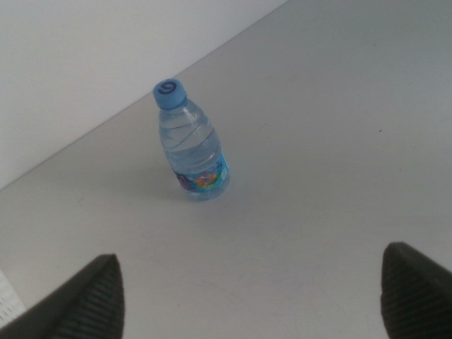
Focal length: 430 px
**Current distance from fingertips to the bottle, in centimeters? Digits only.**
35.7

